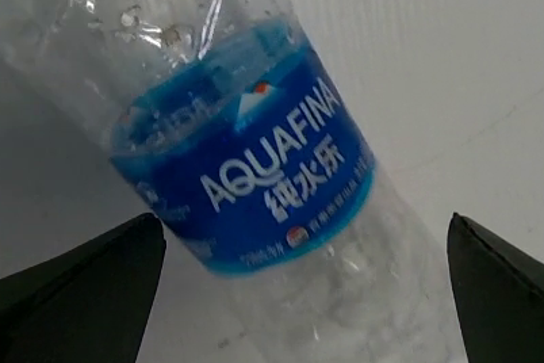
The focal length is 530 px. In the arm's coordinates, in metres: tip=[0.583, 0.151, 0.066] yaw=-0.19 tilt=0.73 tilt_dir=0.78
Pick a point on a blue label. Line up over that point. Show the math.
Blue label: pixel (246, 171)
Going straight down, the gripper lands at: (304, 225)
Gap right in the picture ≈ -0.021 m
Gap up in the picture ≈ 0.023 m
Picture right, in the arm's axes = (cos(yaw), sin(yaw)) = (cos(-0.19), sin(-0.19)) = (0.982, -0.189)
Picture up, in the arm's axes = (-sin(yaw), cos(yaw)) = (0.189, 0.982)
Move = gap right * picture right + gap up * picture up = -0.021 * (0.982, -0.189) + 0.023 * (0.189, 0.982) = (-0.016, 0.027) m
Target = tip + move = (0.583, 0.151) + (-0.016, 0.027) = (0.567, 0.178) m
Distance to move = sqrt((-0.016)^2 + 0.027^2) = 0.031 m
Lined up before the move (within 0.02 m)? 0.031 >= 0.02, so no
